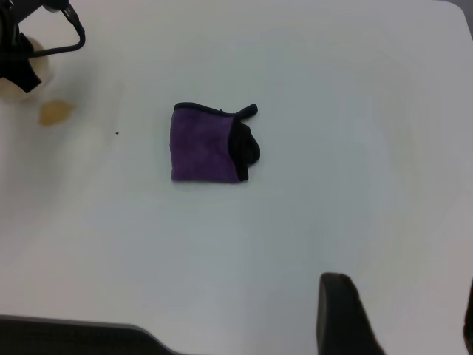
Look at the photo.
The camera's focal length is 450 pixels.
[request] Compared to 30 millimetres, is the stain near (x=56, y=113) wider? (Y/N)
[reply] Y
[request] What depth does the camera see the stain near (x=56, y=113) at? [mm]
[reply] 606 millimetres
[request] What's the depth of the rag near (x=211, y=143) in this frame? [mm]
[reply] 569 millimetres
